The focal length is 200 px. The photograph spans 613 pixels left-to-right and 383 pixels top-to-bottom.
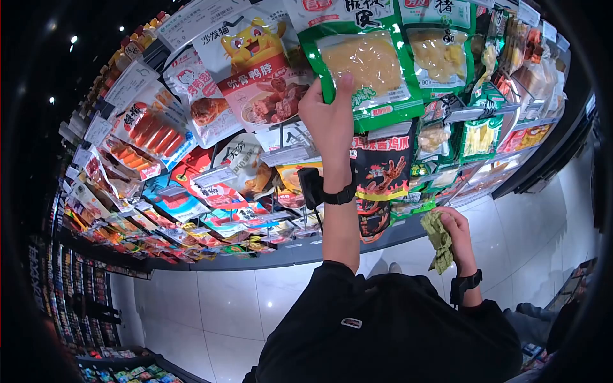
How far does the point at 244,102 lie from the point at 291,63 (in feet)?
0.374

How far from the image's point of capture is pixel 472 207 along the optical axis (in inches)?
61.77

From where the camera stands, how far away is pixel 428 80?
0.283m

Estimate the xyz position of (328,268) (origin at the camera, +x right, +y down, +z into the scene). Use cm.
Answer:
(3.3, 16.5, 35.5)

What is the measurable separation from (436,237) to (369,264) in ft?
4.182

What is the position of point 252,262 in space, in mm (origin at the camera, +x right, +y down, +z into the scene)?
(-537, 719, 1642)

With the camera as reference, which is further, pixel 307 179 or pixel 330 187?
pixel 307 179

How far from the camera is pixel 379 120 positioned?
0.272 meters

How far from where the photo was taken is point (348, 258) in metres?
0.356

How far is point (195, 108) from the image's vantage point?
1.160 ft

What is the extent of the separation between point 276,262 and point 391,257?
3.163ft

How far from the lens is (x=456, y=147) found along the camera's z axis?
49.6cm

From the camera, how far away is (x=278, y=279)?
5.333 feet

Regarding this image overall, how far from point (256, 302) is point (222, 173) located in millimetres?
1688

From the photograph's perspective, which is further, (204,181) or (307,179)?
(204,181)

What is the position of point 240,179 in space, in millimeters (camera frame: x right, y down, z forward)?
(-202, -12, 540)

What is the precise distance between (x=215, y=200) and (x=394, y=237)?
1.301 m

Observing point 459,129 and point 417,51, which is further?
point 459,129

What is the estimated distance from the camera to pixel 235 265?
5.617 ft

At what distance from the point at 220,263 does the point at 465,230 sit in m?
1.987

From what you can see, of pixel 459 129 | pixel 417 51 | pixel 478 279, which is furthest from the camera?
pixel 459 129

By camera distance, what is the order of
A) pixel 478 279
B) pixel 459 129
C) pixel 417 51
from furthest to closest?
pixel 459 129 > pixel 478 279 > pixel 417 51

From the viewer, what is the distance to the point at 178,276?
188.9cm
